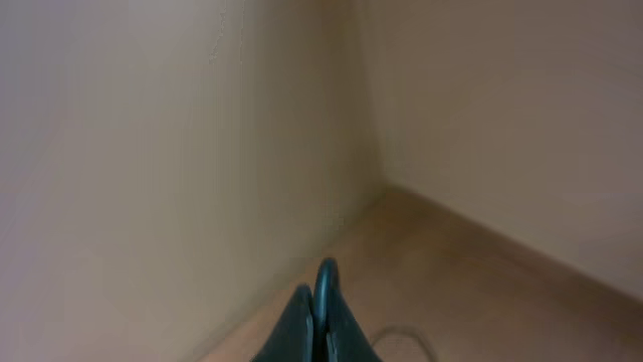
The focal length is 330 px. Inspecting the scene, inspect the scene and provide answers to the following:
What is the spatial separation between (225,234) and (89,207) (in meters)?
0.21

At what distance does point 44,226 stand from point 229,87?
0.29m

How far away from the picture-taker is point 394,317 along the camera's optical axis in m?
0.60

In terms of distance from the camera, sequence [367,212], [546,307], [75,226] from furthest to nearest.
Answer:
[367,212], [546,307], [75,226]

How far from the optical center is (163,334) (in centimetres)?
54.9

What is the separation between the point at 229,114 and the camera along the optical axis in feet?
1.61

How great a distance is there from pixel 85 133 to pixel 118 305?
0.26 m

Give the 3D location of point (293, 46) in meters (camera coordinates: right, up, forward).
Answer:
(-0.039, 0.214, 0.521)

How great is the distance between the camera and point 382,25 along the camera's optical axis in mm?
571

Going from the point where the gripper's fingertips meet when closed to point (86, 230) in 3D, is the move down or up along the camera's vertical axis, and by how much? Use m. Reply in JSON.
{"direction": "down", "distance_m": 0.031}

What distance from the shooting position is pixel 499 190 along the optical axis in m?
0.59

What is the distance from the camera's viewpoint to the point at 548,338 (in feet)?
1.64

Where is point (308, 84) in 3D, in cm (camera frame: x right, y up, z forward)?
(-1.6, 16.4, 56.3)

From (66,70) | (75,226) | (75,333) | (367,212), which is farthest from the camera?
(367,212)

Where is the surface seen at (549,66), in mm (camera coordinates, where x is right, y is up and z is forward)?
(301, 148, 421)

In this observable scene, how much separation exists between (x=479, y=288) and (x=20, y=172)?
699mm

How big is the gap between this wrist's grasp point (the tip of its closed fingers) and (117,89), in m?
0.41

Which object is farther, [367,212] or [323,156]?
[367,212]

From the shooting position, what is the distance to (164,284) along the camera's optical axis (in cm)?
51.8

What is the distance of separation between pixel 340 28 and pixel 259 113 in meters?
0.21

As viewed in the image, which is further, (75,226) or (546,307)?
(546,307)

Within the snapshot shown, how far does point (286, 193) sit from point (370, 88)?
0.27m

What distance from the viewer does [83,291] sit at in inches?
17.48

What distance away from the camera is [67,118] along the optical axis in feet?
1.22

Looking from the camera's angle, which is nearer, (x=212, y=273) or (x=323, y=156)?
(x=212, y=273)

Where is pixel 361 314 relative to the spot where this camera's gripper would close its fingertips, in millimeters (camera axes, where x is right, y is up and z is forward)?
(82, -220, 523)

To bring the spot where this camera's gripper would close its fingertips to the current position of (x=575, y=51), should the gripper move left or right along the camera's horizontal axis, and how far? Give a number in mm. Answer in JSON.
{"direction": "right", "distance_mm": 312}
